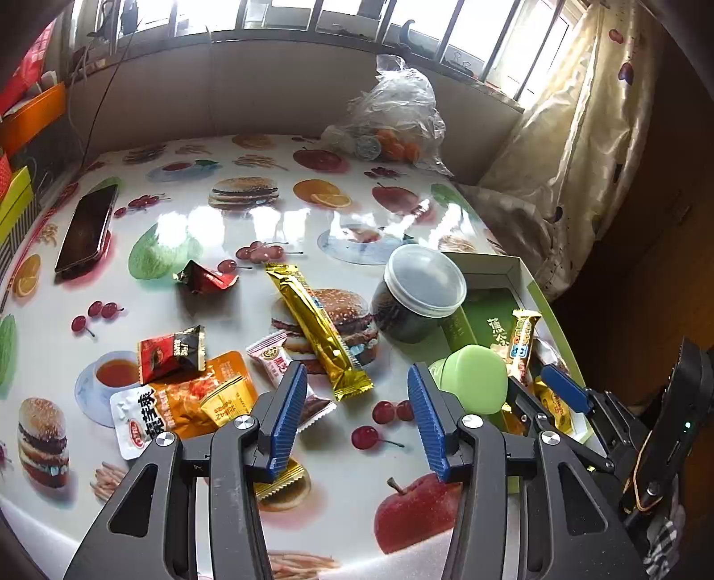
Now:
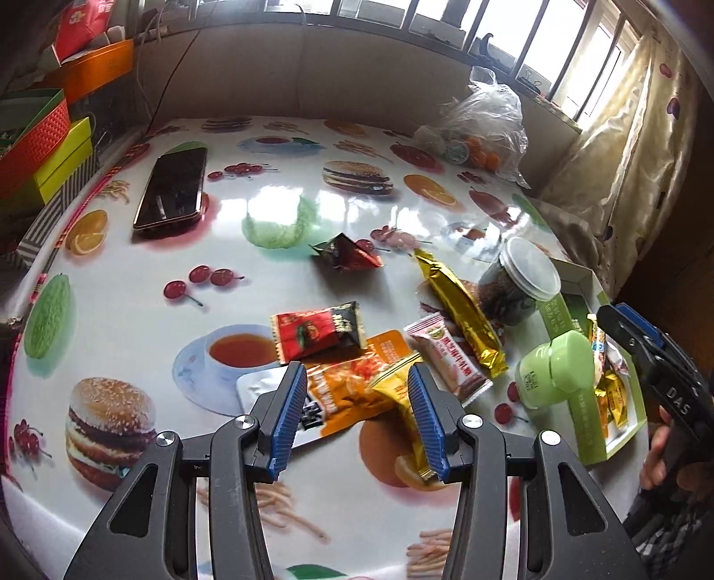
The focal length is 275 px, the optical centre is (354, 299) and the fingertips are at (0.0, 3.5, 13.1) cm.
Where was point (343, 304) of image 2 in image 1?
[187, 329]
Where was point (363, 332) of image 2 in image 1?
[203, 354]
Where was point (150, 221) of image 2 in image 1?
[65, 263]
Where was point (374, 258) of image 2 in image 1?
[223, 279]
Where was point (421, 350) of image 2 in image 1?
[259, 371]
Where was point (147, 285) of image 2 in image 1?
[61, 321]
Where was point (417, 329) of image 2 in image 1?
[257, 348]
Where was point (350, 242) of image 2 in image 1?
[199, 268]
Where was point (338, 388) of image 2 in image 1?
[177, 407]
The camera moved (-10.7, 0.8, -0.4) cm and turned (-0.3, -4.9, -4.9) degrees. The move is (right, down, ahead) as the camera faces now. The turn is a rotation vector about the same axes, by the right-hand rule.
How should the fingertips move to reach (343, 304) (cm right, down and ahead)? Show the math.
Match in image 1: (187, 329)
Lens distortion: too large to triangulate
Depth ≈ 20.2 cm
Right of the camera = (x − centre x) × depth ÷ focal length = (343 − 354) × 20.2 ÷ 275 = -0.8 cm
Down from the camera = (y − centre y) × depth ÷ focal length = (304 − 299) × 20.2 ÷ 275 = 0.4 cm
Offset = (right, down, depth) − fingertips = (-0.8, 0.4, 20.2) − (0.0, 3.5, 13.1) = (-0.8, -3.1, 7.1) cm
Would closing now pinch that exact spot? no
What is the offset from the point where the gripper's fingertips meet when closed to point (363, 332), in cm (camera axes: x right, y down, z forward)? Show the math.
Match in image 1: (203, 354)
Lens distortion: too large to triangulate
Depth ≈ 19.5 cm
Right of the camera = (x − centre x) × depth ÷ focal length = (363 − 354) × 19.5 ÷ 275 = 0.6 cm
Down from the camera = (y − centre y) × depth ÷ focal length = (332 − 299) × 19.5 ÷ 275 = 2.3 cm
Offset = (right, down, depth) − fingertips = (0.6, 2.3, 19.5) − (0.0, 3.5, 13.1) = (0.6, -1.2, 6.4) cm
Would closing now pinch that exact spot? no
